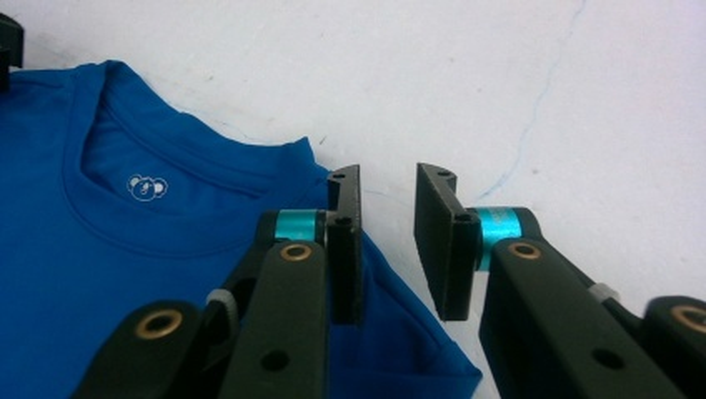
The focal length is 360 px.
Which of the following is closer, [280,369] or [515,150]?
[280,369]

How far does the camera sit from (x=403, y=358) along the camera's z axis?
0.10 m

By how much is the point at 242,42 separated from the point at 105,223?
0.12m

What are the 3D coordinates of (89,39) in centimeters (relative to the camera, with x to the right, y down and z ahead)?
(-15.9, -9.7, 21.7)

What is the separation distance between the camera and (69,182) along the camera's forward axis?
0.510 feet

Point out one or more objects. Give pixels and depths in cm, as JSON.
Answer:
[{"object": "shirt", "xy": [125, 250], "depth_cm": 13.8}]

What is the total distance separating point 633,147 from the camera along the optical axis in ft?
0.46

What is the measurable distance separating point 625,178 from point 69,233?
21.7cm

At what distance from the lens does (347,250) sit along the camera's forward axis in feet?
0.25

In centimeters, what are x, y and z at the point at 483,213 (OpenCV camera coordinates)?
(3.0, 0.3, 8.2)

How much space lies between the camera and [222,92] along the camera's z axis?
7.09 inches

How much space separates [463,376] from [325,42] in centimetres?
16.6

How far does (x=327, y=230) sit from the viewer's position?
3.04 inches

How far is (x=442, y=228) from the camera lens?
0.276 ft

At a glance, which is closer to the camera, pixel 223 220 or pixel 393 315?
pixel 393 315

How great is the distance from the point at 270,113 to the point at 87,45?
13.8 cm

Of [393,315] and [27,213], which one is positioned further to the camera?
[27,213]

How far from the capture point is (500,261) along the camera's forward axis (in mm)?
68
